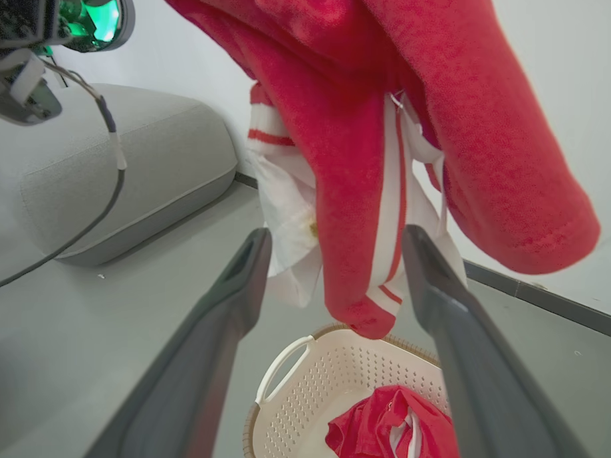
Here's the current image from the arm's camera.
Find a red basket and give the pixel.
I can't answer that: there isn't a red basket in the photo.
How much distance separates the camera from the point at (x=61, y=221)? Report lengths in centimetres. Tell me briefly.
65 centimetres or so.
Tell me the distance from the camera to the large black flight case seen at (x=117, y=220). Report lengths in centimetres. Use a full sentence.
I can't tell, because I don't see any large black flight case.
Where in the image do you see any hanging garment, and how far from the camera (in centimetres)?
(x=359, y=121), 10 centimetres
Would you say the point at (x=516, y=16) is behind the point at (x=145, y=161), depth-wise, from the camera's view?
nope
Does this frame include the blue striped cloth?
nope
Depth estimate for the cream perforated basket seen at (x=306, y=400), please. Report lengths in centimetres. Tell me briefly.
That's 43 centimetres.
